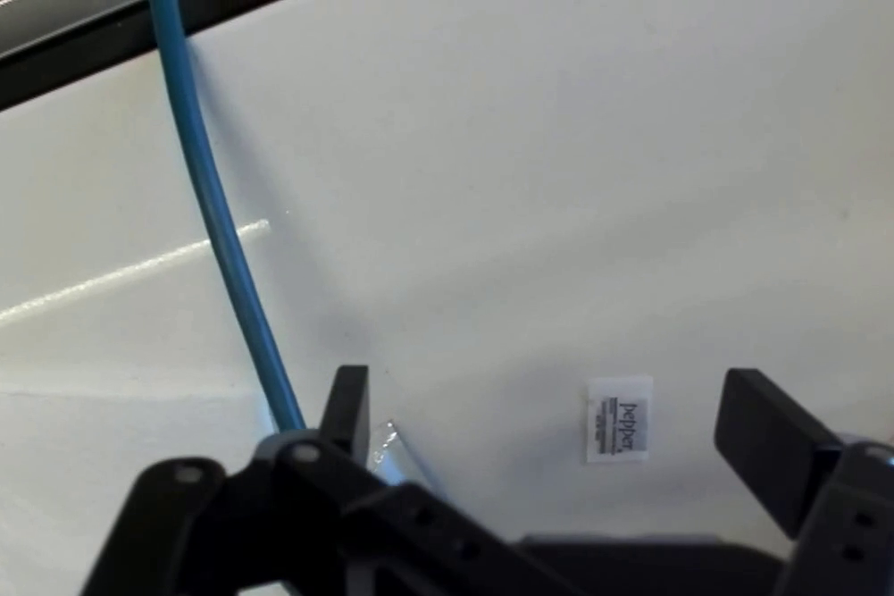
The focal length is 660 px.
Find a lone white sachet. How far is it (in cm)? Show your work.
Position in the image: (617, 419)
Edge pixels: (584, 419), (649, 419)
Apparent span = 649 - 584 = 65 px
Real span ~ 2.6 cm
Depth = focal length * real span / apparent span = 660 * 2.6 / 65 = 26.4 cm
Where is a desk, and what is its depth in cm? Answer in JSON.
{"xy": [647, 224], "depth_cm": 23.2}
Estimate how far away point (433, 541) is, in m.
0.087
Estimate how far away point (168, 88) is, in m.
0.207
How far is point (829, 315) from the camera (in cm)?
24.7
